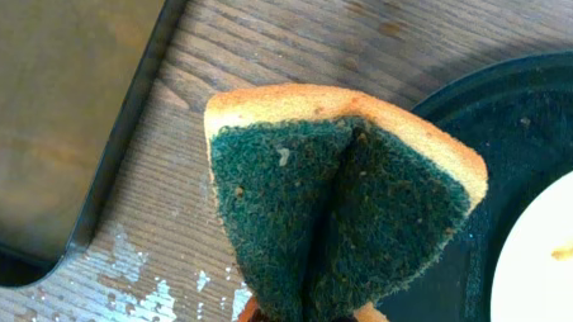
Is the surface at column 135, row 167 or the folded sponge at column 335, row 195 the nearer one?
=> folded sponge at column 335, row 195
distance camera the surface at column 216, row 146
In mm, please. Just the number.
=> 66
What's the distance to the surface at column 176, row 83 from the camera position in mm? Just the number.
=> 259
